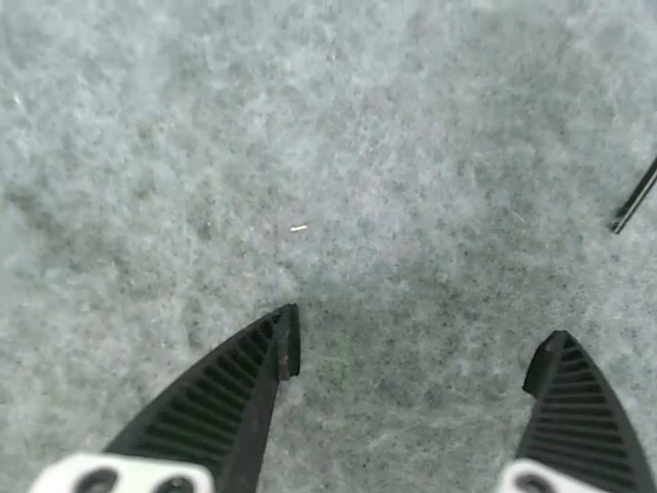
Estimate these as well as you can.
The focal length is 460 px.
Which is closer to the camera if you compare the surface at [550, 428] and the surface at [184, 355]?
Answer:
The surface at [550, 428]
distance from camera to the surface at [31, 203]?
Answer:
11.1cm
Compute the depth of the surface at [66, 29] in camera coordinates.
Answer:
10.9cm
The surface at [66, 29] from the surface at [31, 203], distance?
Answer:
4.2cm
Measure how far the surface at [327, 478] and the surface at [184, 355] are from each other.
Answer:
5.2cm
